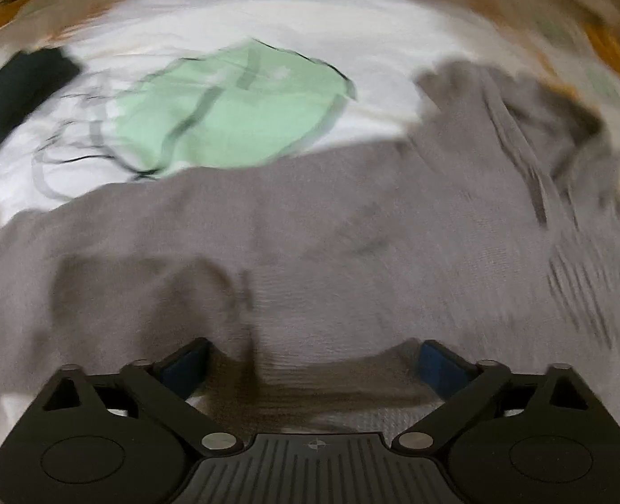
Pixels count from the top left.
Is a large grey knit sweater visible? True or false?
true
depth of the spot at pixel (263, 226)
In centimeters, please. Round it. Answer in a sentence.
The camera is 17 centimeters from the spot at pixel (263, 226).
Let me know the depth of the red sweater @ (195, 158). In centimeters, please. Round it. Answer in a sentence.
There isn't a red sweater in this view.
